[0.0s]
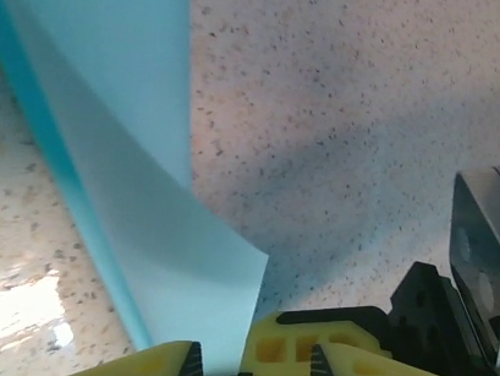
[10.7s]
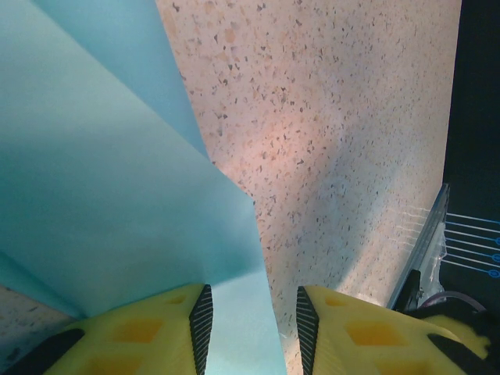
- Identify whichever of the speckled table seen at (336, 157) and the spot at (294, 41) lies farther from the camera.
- The speckled table seen at (336, 157)
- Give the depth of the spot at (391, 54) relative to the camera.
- 0.206 m
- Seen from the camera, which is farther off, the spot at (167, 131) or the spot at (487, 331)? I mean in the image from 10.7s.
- The spot at (487, 331)
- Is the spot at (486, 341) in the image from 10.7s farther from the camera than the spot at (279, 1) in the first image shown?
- No
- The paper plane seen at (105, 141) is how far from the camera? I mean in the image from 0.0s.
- 0.143 m
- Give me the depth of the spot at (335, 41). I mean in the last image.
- 0.143 m
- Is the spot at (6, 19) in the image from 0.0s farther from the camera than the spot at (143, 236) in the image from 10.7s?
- Yes
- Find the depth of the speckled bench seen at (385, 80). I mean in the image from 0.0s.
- 0.260 m
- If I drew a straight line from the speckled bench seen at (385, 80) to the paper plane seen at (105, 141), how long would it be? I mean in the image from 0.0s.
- 0.172 m
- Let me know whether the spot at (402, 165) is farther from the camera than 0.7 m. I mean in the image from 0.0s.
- No
